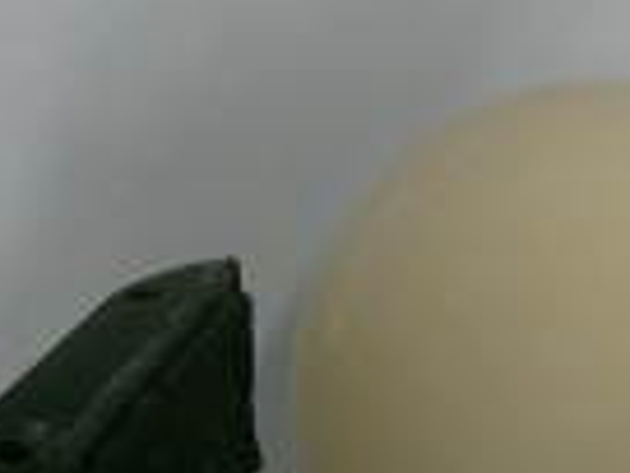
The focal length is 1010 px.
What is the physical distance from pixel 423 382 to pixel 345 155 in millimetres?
52

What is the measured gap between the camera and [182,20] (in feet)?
0.507

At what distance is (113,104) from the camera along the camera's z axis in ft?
0.510

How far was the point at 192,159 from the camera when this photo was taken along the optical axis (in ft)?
0.495

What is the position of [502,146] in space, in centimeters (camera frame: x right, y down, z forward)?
(1.9, -0.9, 10.1)

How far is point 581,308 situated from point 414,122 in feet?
0.174

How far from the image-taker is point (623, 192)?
97 mm

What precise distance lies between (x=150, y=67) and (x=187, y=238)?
0.086 feet

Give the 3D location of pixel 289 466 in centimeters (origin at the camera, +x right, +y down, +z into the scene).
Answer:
(-0.3, 3.1, 14.0)

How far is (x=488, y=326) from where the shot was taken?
99mm

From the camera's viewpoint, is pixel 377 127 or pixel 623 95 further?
pixel 377 127

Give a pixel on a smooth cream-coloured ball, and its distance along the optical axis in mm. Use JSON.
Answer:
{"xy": [609, 391], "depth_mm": 95}

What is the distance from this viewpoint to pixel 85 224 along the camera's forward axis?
0.154m

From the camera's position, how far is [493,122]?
0.103m

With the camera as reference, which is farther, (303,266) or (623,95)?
(303,266)

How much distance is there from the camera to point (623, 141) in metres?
0.098
